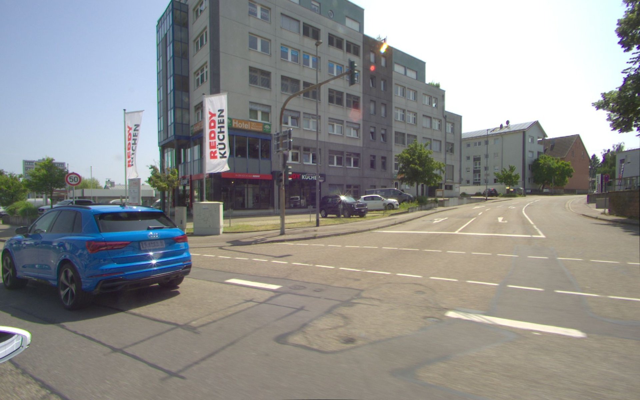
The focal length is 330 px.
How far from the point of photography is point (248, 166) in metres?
29.6

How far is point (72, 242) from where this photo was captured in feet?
16.5

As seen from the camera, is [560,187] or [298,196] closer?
[298,196]

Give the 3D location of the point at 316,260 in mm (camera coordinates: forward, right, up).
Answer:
(9158, -102, -1465)

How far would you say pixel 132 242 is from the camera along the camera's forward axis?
471 cm

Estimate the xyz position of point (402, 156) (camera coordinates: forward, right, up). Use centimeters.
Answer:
(3649, 911, 529)

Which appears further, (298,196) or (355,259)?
(298,196)

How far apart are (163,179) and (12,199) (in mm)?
31756

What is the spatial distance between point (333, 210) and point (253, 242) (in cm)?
1139

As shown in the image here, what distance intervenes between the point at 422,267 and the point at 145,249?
6046 millimetres

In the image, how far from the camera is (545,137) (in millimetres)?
72506

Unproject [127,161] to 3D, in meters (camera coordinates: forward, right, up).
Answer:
(20.47, -12.05, 2.70)

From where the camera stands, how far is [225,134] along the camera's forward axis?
1745 cm

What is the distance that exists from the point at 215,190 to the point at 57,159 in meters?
12.6

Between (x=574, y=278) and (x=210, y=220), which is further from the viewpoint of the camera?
(x=210, y=220)

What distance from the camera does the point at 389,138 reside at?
4188 cm

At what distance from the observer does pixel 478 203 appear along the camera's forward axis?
1802 inches

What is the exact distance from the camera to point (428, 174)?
114 feet

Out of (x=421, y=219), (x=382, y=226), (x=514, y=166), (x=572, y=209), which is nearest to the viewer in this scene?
(x=382, y=226)

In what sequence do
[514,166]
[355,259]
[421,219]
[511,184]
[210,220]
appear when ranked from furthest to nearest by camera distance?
[514,166] > [511,184] > [421,219] > [210,220] > [355,259]

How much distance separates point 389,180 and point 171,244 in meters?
38.6

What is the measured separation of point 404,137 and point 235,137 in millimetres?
24478

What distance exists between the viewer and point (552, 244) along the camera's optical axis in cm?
1185
